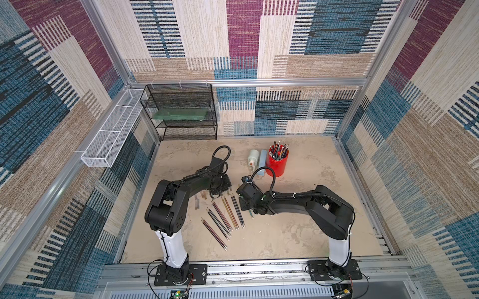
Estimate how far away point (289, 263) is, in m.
0.79
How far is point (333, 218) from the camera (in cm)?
49.8
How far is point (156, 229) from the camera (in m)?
0.53
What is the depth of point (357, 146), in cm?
108.8
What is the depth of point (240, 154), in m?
1.15
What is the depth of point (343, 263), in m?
0.62
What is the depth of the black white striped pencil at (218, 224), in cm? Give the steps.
True size ~ 18.0 cm
Endpoints: (206, 209), (229, 240)
Size in the image = sqrt((229 - 206)**2 + (240 - 209)**2) = 39 px
Focal length ~ 190 px
Depth = focal length * true size / size in the image = 190 * 18.0 / 39 = 87.7 cm
